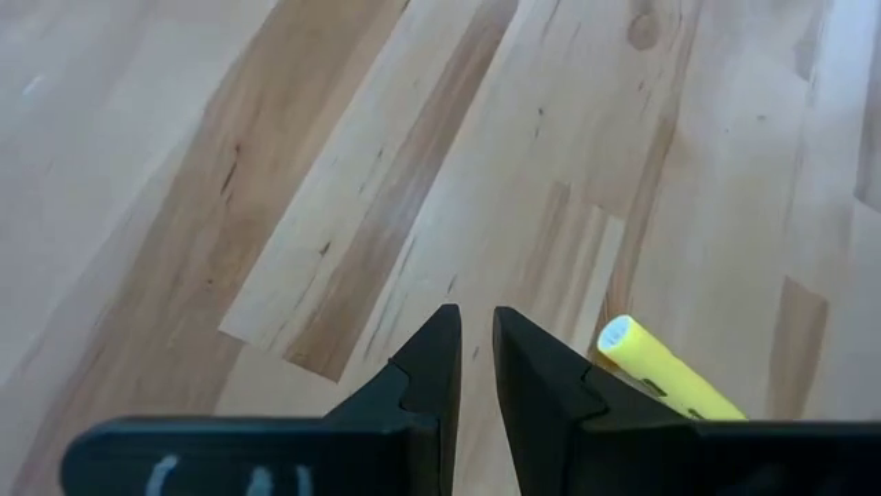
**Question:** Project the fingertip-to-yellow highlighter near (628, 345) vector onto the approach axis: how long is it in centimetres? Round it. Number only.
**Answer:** 5

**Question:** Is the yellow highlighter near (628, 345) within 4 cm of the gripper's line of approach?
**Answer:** No

